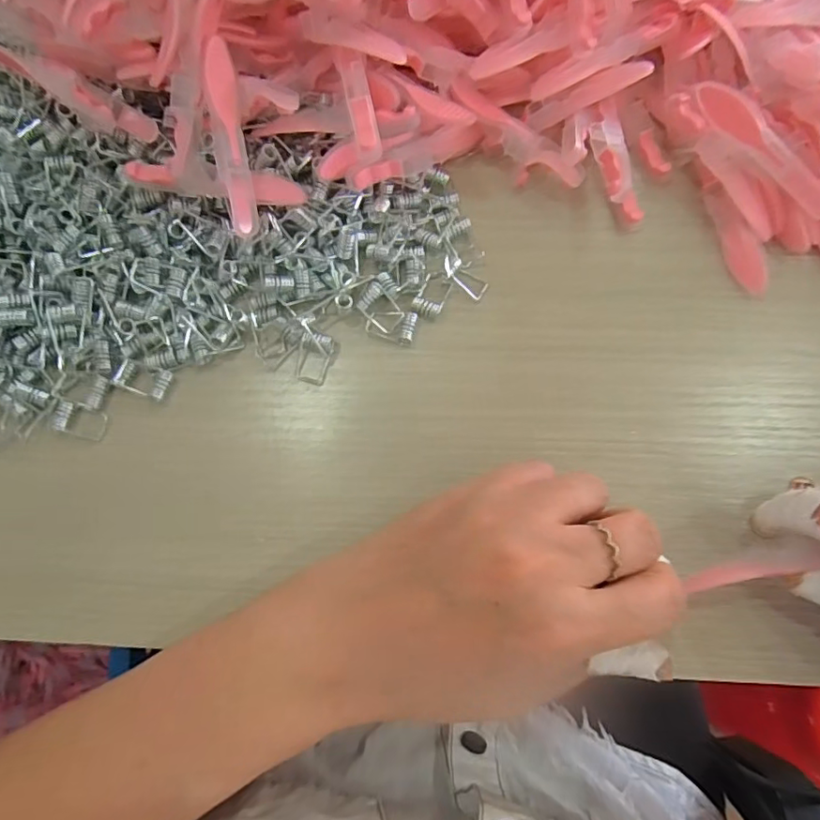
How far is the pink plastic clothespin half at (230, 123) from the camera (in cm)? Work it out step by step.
Edge pixels: (212, 35), (246, 236)
True span ≈ 8.7 cm
Span in the image = sqrt((246 - 212)^2 + (236 - 35)^2) = 204 px
Focal length ≈ 540 px
Depth = focal length * true span / span in the image = 540 * 8.7 / 204 = 23.0 cm
